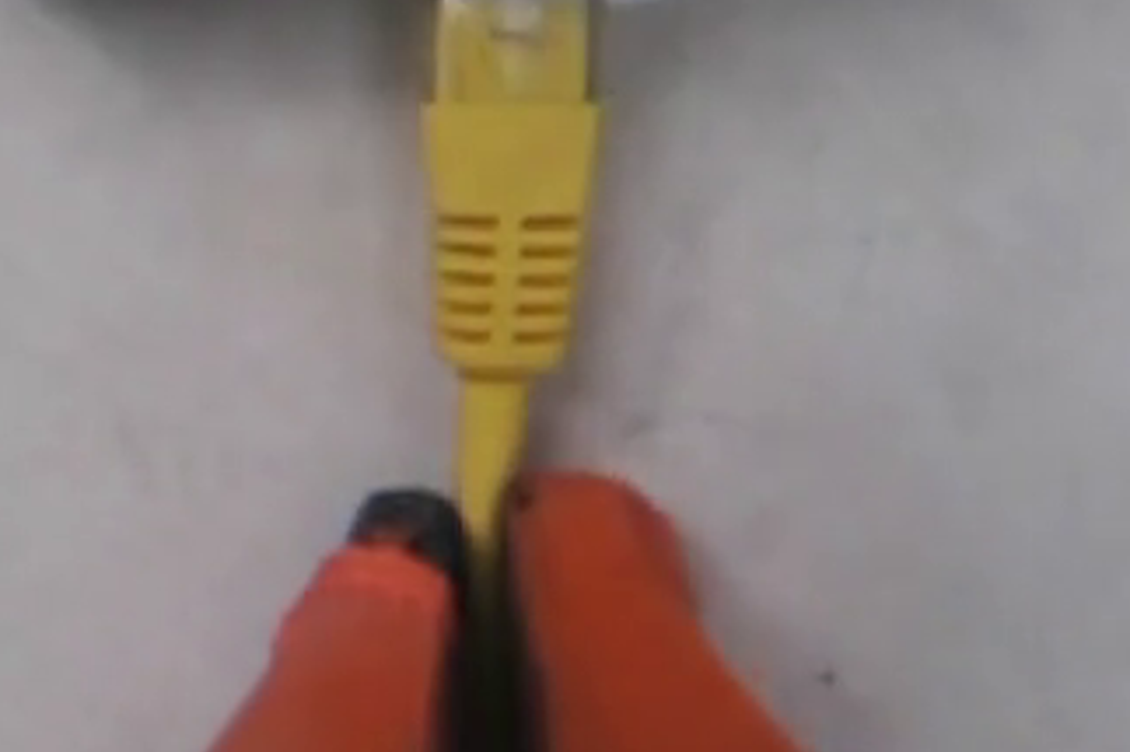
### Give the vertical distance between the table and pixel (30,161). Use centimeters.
0.0

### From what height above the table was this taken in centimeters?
12.4

